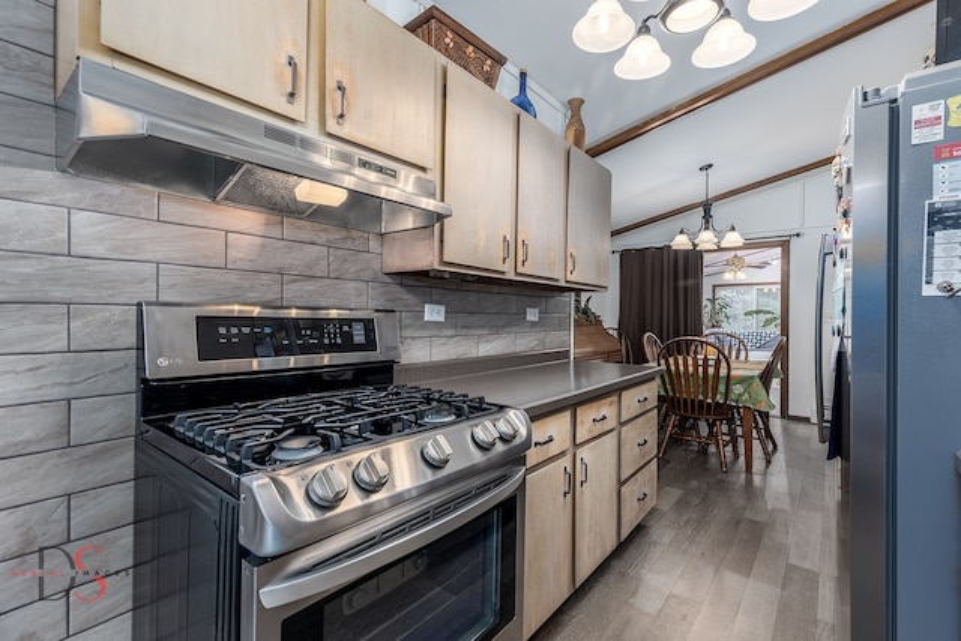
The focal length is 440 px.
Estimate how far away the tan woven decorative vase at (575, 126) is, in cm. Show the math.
Edge pixels: (575, 96), (575, 146)
Actual size: about 29.7 cm
Size in the image = 146 - 96 = 50 px
Depth = focal length * actual size / size in the image = 440 * 29.7 / 50 = 261.4 cm
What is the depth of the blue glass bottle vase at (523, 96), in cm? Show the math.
Edge pixels: (523, 69), (535, 118)
Actual size: about 24.6 cm
Size in the image = sqrt((535 - 523)^2 + (118 - 69)^2) = 50 px
Depth = focal length * actual size / size in the image = 440 * 24.6 / 50 = 216.5 cm
